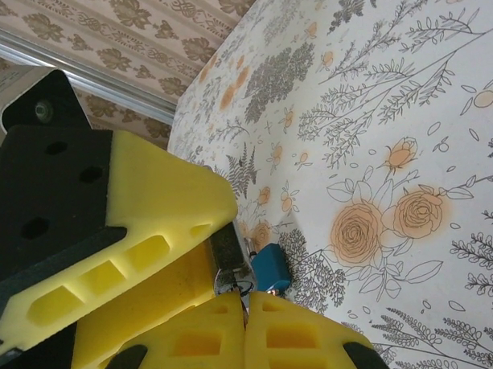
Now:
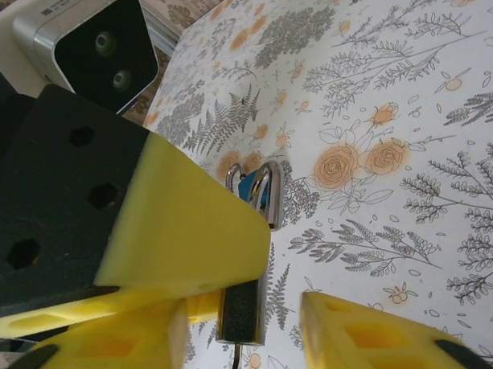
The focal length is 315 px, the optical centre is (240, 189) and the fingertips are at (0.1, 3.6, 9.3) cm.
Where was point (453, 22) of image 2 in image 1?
[458, 22]
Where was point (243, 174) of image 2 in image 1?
[252, 251]
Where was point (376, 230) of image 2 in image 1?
[434, 325]
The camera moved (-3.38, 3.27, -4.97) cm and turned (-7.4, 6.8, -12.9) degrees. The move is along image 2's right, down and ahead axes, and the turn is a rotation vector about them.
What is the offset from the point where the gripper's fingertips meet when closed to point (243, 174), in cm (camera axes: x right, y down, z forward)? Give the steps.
In image 1: (252, 251)
Lens distortion: small
Without the rotation = (252, 251) rotated by (7.4, -6.8, 12.9) degrees = (205, 207)
Shift in x = 205 − 243 = -38 px
Pixels from centre = 205 − 240 = -35 px
Depth = (focal length × move right − pixels from centre × move ahead) ÷ shift = (315 × (-3.38) − (-35) × (-4.97)) ÷ (-38) = (-1064.7 − 173.95) ÷ (-38) = -1238.65 ÷ (-38) = 32.6 cm
Right of the camera = (x − centre x) × depth ÷ focal length = (243 − 240) × 32.6 ÷ 315 = 0.3 cm
Down from the camera = (y − centre y) × depth ÷ focal length = (174 − 189) × 32.6 ÷ 315 = -1.6 cm
Offset = (right, down, depth) − fingertips = (0.3, -1.6, 32.6) − (0.1, 3.6, 9.3) = (0.2, -5.2, 23.3) cm
Would the fingertips close on that exact spot? no
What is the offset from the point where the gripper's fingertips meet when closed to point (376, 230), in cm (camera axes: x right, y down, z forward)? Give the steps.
In image 1: (434, 325)
Lens distortion: small
Without the rotation = (434, 325) rotated by (7.4, -6.8, 12.9) degrees = (351, 304)
Shift in y = 304 − 230 = 74 px
Pixels from centre = 304 − 189 = 115 px
Depth = (focal length × move down − pixels from centre × move ahead) ÷ shift = (315 × 3.27 − 115 × (-4.97)) ÷ 74 = (1030.05 − (-571.55)) ÷ 74 = 1601.6 ÷ 74 = 21.6 cm
Right of the camera = (x − centre x) × depth ÷ focal length = (376 − 240) × 21.6 ÷ 315 = 9.3 cm
Down from the camera = (y − centre y) × depth ÷ focal length = (230 − 189) × 21.6 ÷ 315 = 2.8 cm
Offset = (right, down, depth) − fingertips = (9.3, 2.8, 21.6) − (0.1, 3.6, 9.3) = (9.2, -0.8, 12.3) cm
Would the fingertips close on that exact spot? no
